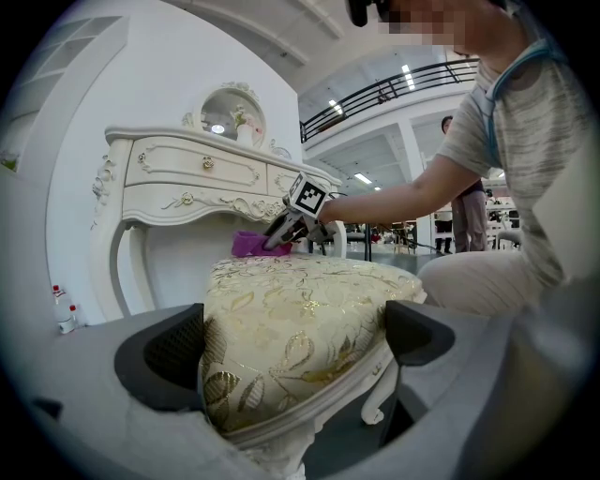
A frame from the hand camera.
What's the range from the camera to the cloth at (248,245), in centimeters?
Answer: 30 cm from the camera.
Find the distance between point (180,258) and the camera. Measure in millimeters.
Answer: That's 569 mm.
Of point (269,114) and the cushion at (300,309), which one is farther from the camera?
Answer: That would be point (269,114).
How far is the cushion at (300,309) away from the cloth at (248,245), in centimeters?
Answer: Estimated: 24 cm.
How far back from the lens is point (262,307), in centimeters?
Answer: The camera is 10 cm from point (262,307).
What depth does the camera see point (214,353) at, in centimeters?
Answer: The depth is 7 cm.
